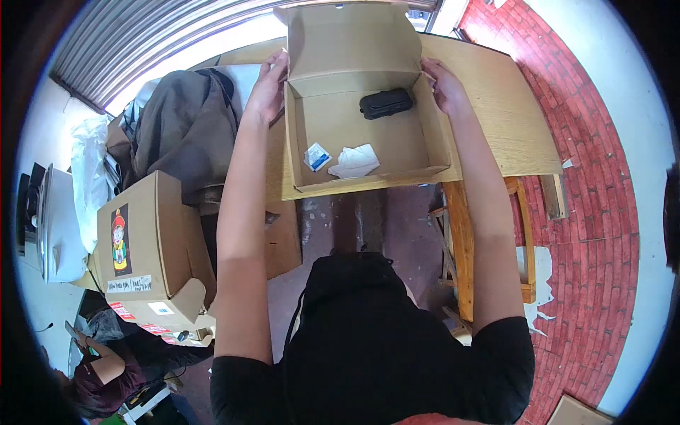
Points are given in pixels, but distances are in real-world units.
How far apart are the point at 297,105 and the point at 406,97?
22.8cm

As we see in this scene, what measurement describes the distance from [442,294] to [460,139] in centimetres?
130.5

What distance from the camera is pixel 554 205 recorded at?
48.4 cm

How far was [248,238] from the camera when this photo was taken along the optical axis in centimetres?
28.8

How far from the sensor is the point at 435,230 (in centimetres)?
137.8

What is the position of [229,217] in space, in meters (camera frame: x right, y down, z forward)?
(-0.175, -0.001, 0.284)

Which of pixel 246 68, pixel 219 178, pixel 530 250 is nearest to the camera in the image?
pixel 219 178

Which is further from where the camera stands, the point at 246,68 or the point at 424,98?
the point at 246,68

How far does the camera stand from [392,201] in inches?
57.28

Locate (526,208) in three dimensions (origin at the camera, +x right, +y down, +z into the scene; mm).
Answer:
(702, -36, 653)

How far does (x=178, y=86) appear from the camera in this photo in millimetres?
323

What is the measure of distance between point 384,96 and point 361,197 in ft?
3.499

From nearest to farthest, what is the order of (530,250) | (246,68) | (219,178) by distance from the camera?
(219,178), (246,68), (530,250)

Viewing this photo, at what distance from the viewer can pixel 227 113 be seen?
1.218ft

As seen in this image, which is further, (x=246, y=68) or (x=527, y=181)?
(x=527, y=181)

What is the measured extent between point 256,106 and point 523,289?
1008 millimetres

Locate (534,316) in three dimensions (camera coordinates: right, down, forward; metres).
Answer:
(0.770, 0.413, 0.586)

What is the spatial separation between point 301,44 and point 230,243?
0.400m

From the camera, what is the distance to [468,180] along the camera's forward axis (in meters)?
0.324

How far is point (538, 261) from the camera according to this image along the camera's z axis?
23.73 inches

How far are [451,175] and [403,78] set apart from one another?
9.06 inches

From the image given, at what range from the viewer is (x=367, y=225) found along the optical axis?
1.432 meters
